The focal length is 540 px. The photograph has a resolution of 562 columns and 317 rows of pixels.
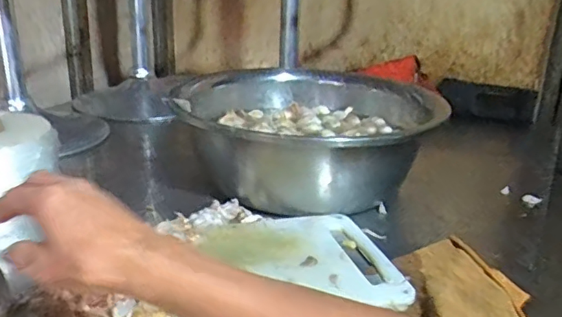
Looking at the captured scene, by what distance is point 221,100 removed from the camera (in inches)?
41.53

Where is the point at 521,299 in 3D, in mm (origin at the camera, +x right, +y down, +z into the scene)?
(298, 175, 674)

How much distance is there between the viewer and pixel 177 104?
0.887 m

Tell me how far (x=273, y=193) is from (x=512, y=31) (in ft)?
2.936

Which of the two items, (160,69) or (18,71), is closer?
(18,71)

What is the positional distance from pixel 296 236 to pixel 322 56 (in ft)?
3.154

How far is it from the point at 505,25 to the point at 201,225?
1.020 m

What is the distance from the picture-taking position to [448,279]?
68.0 centimetres

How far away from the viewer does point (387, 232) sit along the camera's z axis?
0.816 metres

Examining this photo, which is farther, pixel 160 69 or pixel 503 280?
pixel 160 69

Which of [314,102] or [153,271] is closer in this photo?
[153,271]

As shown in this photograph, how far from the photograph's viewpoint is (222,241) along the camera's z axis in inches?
29.67

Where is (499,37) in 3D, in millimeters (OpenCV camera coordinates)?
(561, -310, 1424)

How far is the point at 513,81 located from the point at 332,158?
87.4 cm

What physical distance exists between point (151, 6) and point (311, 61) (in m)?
0.615

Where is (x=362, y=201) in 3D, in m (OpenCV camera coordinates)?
(0.133, 0.071, 0.883)

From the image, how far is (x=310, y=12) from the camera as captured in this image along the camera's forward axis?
162.1 cm

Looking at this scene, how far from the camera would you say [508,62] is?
1.414 metres

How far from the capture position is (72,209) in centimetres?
37.7

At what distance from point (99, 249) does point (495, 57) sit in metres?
1.299

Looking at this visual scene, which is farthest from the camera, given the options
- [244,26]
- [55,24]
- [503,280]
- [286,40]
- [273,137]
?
[244,26]

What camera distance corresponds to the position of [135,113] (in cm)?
147.6

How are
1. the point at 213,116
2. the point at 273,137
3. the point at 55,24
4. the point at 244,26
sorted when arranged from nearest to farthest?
the point at 273,137, the point at 213,116, the point at 55,24, the point at 244,26
